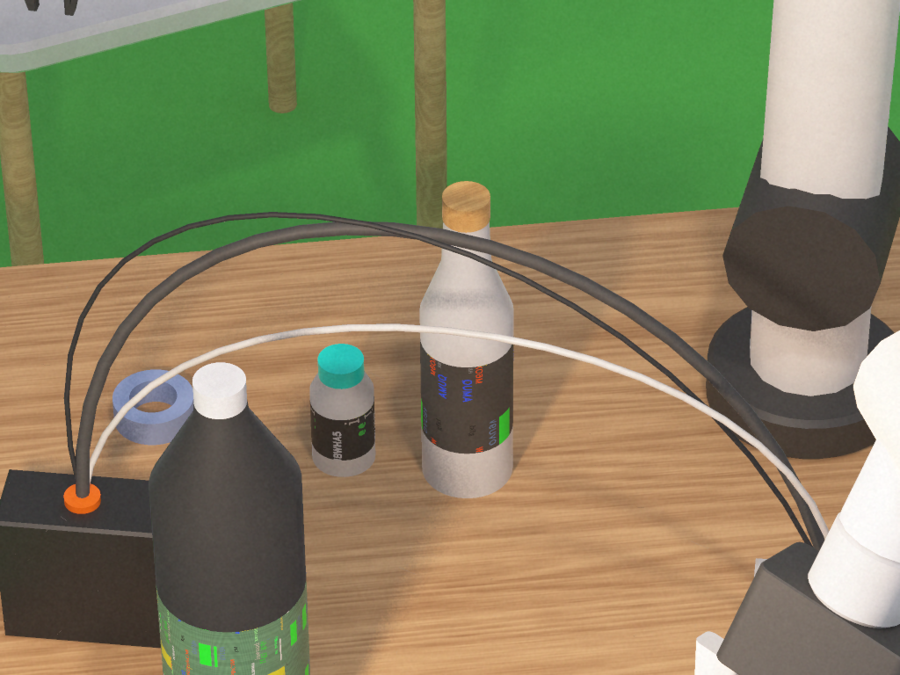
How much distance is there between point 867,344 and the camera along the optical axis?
8.492 feet

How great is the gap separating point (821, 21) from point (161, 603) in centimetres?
53.7

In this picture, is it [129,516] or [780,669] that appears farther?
[129,516]

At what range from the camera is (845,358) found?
2.57 m

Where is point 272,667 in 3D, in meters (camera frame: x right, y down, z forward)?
(-0.104, 0.193, 2.283)

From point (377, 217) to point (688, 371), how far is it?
1.14 m

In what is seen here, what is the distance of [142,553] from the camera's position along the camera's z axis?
2.40 metres

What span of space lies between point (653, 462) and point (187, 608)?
1.467ft

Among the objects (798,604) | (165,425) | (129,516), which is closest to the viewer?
(798,604)

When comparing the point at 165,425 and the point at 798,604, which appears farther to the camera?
the point at 165,425

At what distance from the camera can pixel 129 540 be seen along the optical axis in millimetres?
2397

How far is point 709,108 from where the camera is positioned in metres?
3.89

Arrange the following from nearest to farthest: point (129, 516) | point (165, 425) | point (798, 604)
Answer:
point (798, 604) → point (129, 516) → point (165, 425)

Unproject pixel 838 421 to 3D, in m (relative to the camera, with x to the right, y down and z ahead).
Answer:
(0.256, 0.055, 2.565)

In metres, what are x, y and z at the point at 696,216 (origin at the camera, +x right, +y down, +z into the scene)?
(0.175, -0.086, 2.778)

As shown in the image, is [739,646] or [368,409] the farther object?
[368,409]

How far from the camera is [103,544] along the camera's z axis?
2.40 metres

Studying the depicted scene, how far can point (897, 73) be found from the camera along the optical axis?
3.93 metres

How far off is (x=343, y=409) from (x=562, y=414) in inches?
6.59

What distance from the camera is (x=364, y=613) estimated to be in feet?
8.14

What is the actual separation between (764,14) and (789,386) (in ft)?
4.83

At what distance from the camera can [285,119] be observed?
387.8 centimetres

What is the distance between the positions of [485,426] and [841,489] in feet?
0.79
